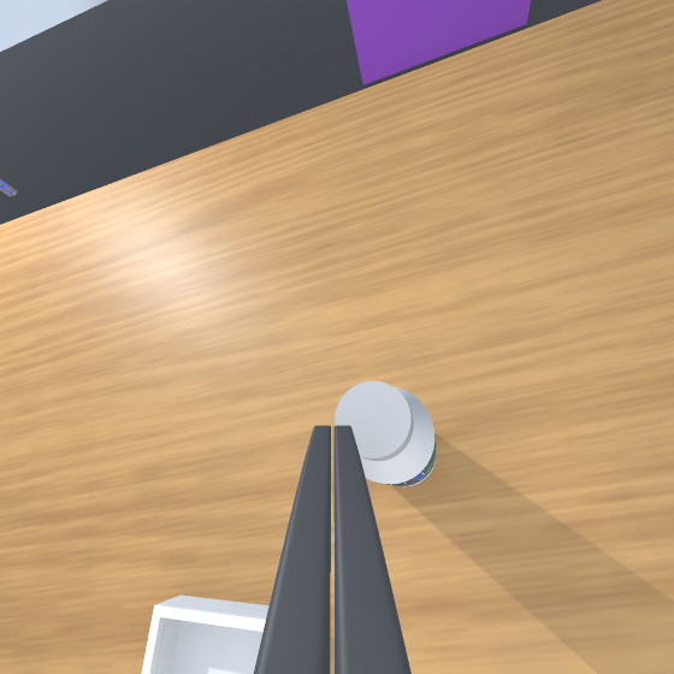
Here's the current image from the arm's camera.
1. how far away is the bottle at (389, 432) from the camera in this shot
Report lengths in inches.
5.3 inches
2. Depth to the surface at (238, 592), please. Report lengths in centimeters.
23.7 centimeters
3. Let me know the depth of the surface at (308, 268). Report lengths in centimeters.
32.7 centimeters
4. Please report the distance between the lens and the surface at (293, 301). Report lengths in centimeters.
31.7 centimeters
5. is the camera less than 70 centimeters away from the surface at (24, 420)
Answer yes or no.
yes
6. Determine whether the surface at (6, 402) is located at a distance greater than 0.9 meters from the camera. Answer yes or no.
no
